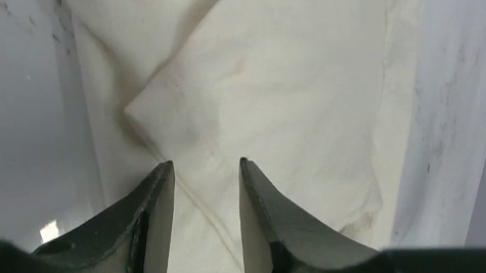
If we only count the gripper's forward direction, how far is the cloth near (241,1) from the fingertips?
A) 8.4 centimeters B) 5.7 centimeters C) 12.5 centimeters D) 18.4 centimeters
B)
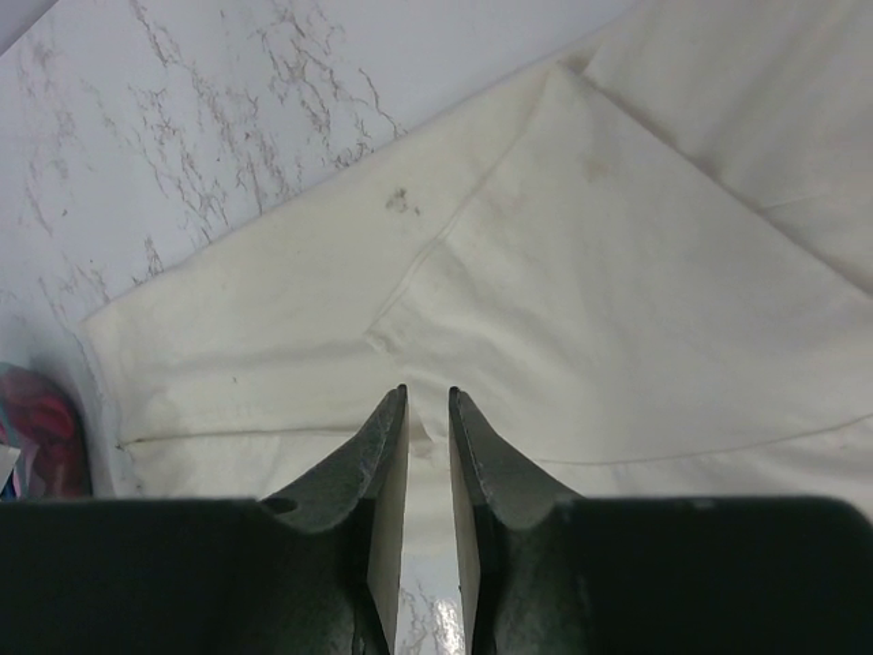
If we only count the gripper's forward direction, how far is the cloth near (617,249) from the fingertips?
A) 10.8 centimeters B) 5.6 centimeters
A)
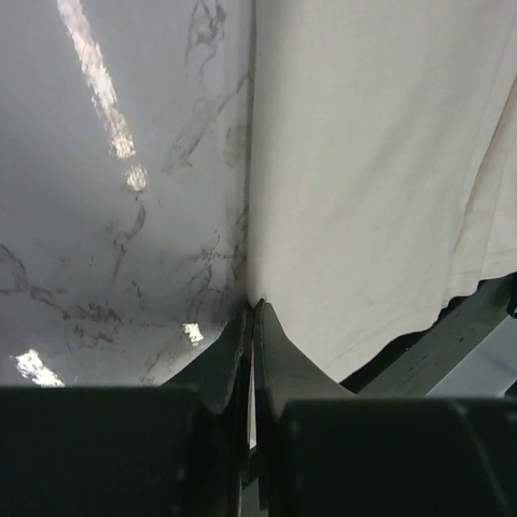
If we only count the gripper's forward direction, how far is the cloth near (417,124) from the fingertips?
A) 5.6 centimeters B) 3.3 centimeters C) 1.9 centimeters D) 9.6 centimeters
A)
